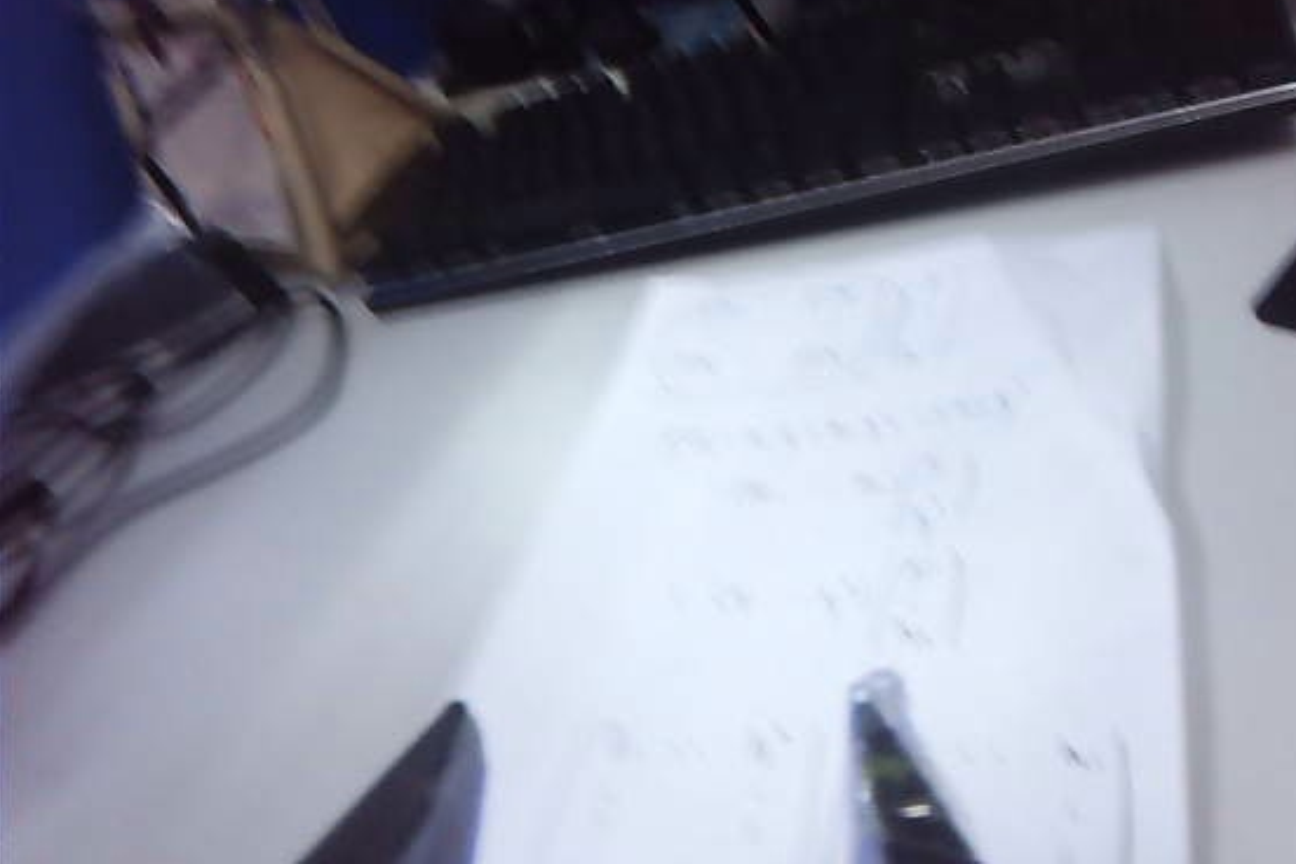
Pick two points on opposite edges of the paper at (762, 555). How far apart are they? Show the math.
Physical span ≈ 20.5 cm
Edge pixels: (527, 559), (1170, 550)
Span in pixels = √((1170 - 527)² + (559 - 550)²) = 643 px
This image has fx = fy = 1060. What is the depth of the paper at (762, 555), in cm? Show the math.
Depth = focal length · physical span / span in pixels = 1060 · 20.5 / 643 = 33.8 cm
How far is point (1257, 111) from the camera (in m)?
0.384
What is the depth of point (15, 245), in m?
0.612
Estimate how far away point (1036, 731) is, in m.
0.256
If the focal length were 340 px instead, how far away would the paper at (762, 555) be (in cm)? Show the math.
Depth = focal length · physical span / span in pixels = 340 · 20.5 / 643 = 10.8 cm
